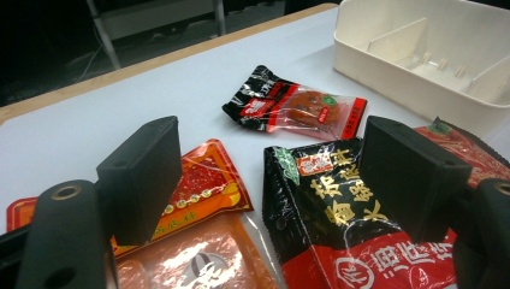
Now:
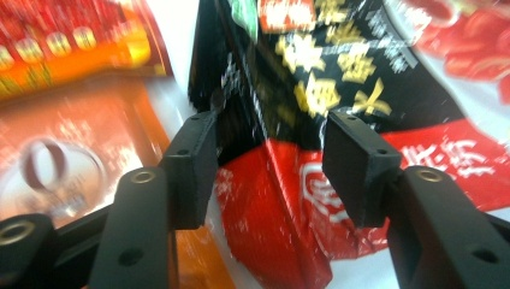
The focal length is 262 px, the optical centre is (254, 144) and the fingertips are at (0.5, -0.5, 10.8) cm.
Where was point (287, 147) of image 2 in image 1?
[324, 248]
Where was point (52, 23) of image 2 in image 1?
[190, 189]
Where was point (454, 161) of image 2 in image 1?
[434, 249]
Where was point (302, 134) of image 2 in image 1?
[333, 239]
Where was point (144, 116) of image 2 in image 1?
[241, 233]
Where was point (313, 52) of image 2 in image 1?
[333, 186]
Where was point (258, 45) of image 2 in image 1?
[299, 186]
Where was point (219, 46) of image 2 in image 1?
[278, 191]
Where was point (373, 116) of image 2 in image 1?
[377, 223]
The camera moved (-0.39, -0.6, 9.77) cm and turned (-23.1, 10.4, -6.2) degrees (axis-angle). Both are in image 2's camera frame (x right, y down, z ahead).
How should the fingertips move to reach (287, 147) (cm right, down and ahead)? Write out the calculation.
Same point in image 1: (324, 248)
Lens distortion: small
Corrected for the turn = (324, 248) rotated by (23.1, -10.4, 6.2) degrees = (266, 140)
Disparity in x = 266 - 287 = -21 px
Pixels from centre = 266 - 254 = 12 px
Depth = (focal length * move right - pixels from centre * move ahead) / disparity = (262 * (-0.39) - 12 * 9.77) / (-21) = (-102.18 - 117.24) / (-21) = -219.42 / (-21) = 10.4 cm
Right of the camera = (x - centre x) * depth / focal length = (287 - 254) * 10.4 / 262 = 1.3 cm
Down from the camera = (y - centre y) * depth / focal length = (147 - 144) * 10.4 / 262 = 0.1 cm
Offset = (right, down, depth) - fingertips = (1.3, 0.1, 10.4) - (0.5, -0.5, 10.8) = (0.8, 0.6, -0.4) cm
Would the fingertips close on that exact spot? yes
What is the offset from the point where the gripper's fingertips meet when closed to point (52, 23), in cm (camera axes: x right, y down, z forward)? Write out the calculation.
Same point in image 1: (190, 189)
Lens distortion: small
Corrected for the turn = (190, 189) rotated by (23.1, -10.4, 6.2) degrees = (135, 70)
Disparity in x = 135 - 52 = 83 px
Pixels from centre = 135 - 254 = -119 px
Depth = (focal length * move right - pixels from centre * move ahead) / disparity = (262 * (-0.39) - (-119) * 9.77) / 83 = (-102.18 - (-1162.63)) / 83 = 1060.45 / 83 = 12.8 cm
Right of the camera ~ -10.0 cm
Down from the camera ~ -6.0 cm
Offset = (right, down, depth) - fingertips = (-10.0, -6.0, 12.8) - (0.5, -0.5, 10.8) = (-10.5, -5.5, 2.0) cm
Would the fingertips close on that exact spot? no
